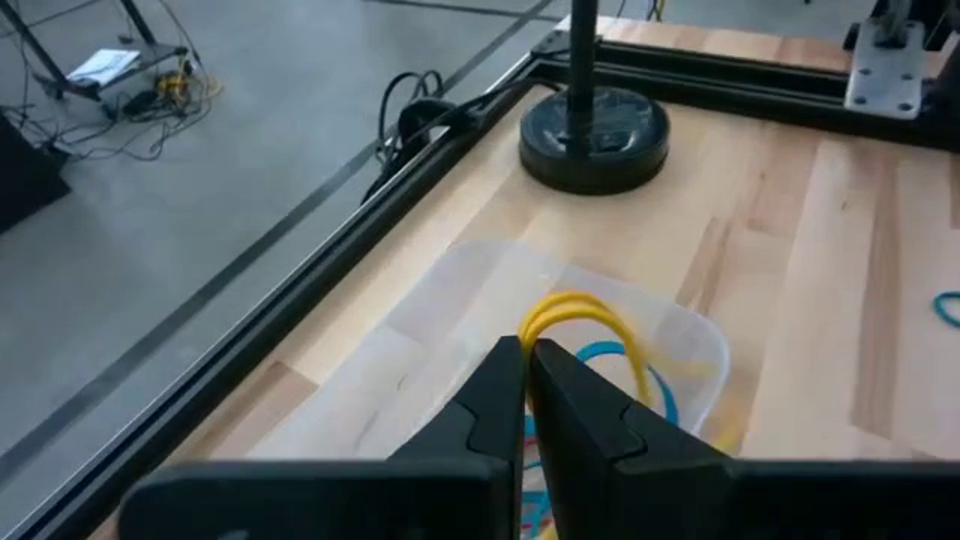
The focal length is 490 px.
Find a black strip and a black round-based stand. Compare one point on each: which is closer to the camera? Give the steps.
Black strip: at (38, 440), depth ≈ 130.2 cm
Black round-based stand: at (597, 162), depth ≈ 37.5 cm
Depths: 37.5 < 130.2
Answer: black round-based stand
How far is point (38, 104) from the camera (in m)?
2.583
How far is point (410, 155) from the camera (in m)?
0.461
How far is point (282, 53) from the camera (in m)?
2.816
